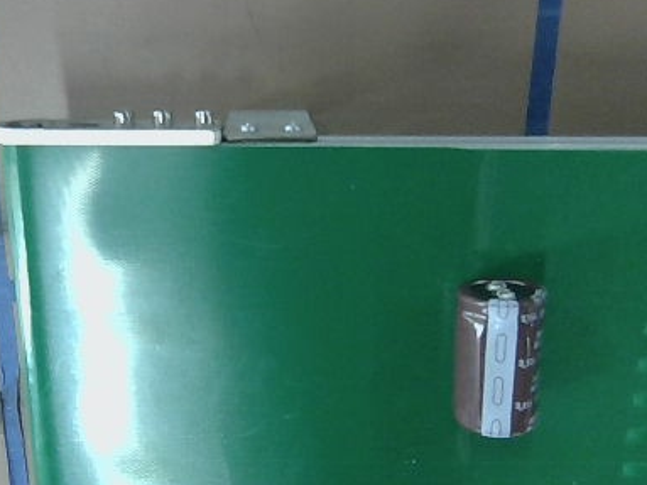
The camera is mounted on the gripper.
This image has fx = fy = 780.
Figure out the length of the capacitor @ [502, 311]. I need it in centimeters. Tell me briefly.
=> 5.9 centimeters, roughly.
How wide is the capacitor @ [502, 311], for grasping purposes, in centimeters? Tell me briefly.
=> Probably around 3.0 centimeters.
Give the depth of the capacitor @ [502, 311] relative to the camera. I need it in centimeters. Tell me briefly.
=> Somewhere near 27.5 centimeters.
